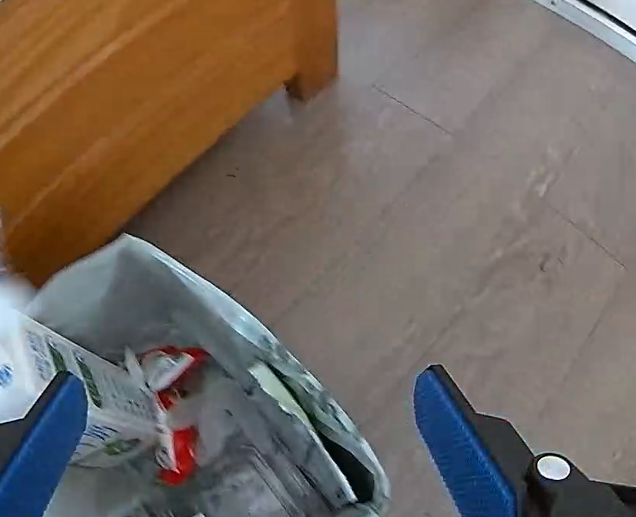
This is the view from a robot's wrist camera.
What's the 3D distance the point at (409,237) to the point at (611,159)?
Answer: 33.3 centimeters
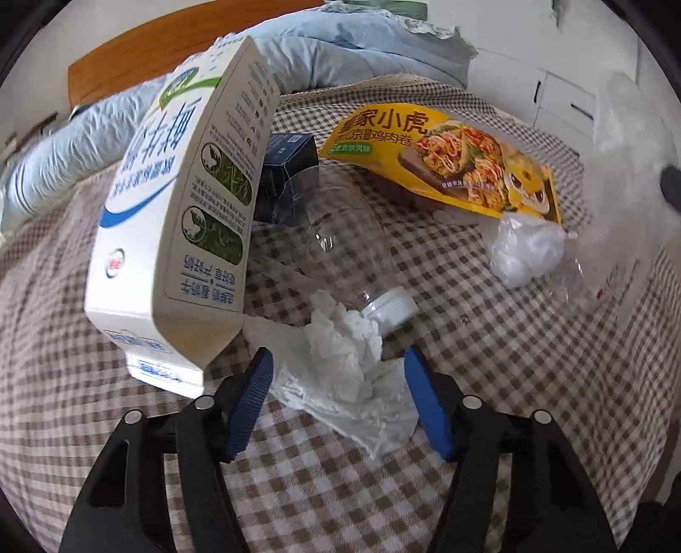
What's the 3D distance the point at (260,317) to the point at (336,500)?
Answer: 11.2 centimeters
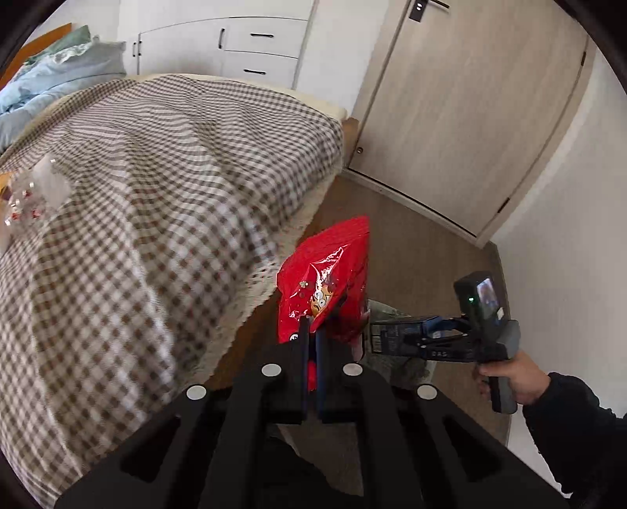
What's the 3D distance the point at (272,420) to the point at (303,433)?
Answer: 53.0 centimeters
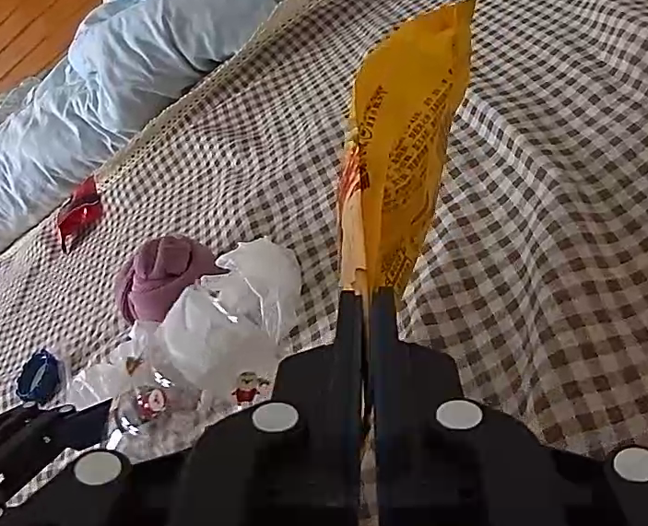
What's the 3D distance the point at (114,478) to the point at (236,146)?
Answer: 49.0 centimeters
